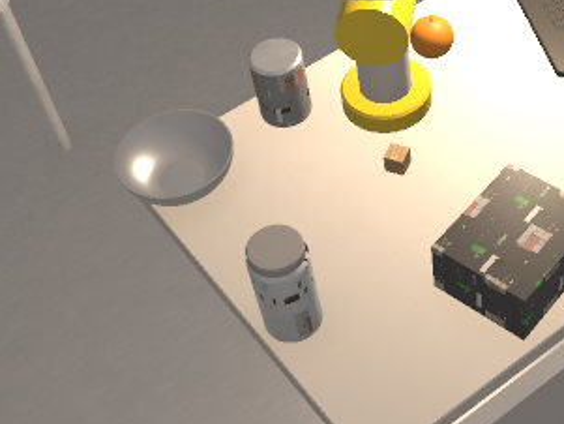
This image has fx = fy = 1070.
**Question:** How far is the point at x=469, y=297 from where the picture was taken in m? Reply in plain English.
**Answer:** Seen from the camera, the point at x=469, y=297 lies at a depth of 1.28 metres.

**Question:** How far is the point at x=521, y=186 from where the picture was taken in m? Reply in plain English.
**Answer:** Seen from the camera, the point at x=521, y=186 lies at a depth of 1.29 metres.

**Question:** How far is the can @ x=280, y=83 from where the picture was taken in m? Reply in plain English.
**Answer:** Seen from the camera, the can @ x=280, y=83 lies at a depth of 1.46 metres.

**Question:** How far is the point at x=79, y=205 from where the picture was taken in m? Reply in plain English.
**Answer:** Seen from the camera, the point at x=79, y=205 lies at a depth of 2.47 metres.

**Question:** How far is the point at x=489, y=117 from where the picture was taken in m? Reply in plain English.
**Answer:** Seen from the camera, the point at x=489, y=117 lies at a depth of 1.48 metres.

